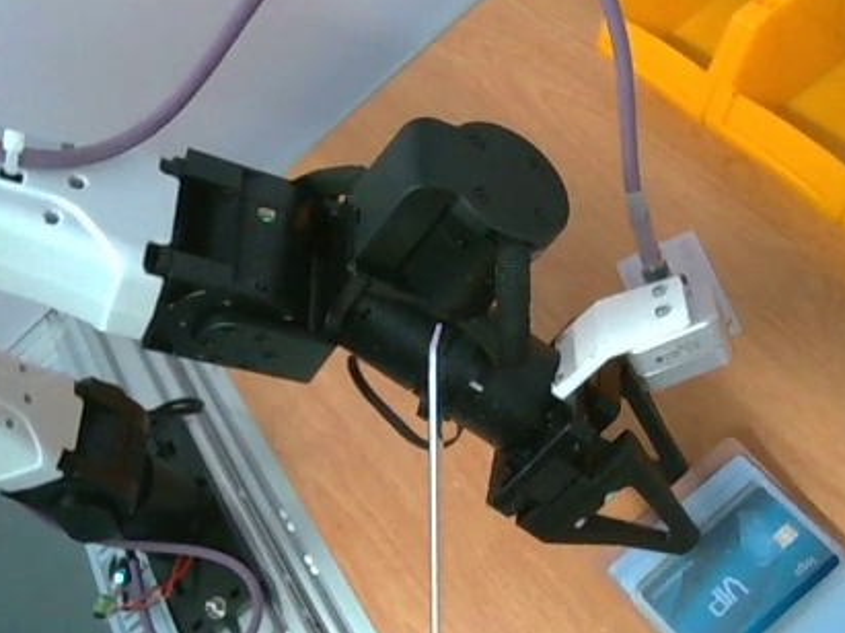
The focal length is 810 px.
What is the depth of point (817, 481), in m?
0.431
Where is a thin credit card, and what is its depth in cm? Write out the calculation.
Pixel: (757, 560)
Edge pixels: (675, 631), (799, 520)
Apparent size = sqrt((799 - 675)**2 + (631 - 520)**2) = 166 px
Real size ~ 8.6 cm
Depth = focal length * real size / apparent size = 810 * 8.6 / 166 = 42.0 cm
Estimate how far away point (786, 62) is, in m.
0.505
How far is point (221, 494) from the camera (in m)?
0.605
